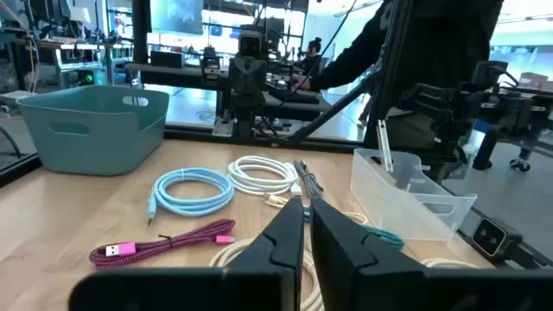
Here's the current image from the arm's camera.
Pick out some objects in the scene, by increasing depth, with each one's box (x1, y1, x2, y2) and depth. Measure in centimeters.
- pink braided usb cable: [89, 219, 235, 270], 36.2 cm
- clear plastic bin: [351, 149, 477, 241], 39.7 cm
- light blue cable: [147, 168, 234, 224], 40.8 cm
- green plastic basket: [18, 86, 169, 175], 44.1 cm
- white cable: [228, 156, 298, 196], 50.8 cm
- gray cable: [294, 161, 324, 198], 51.7 cm
- white lamp: [70, 7, 91, 22], 327.5 cm

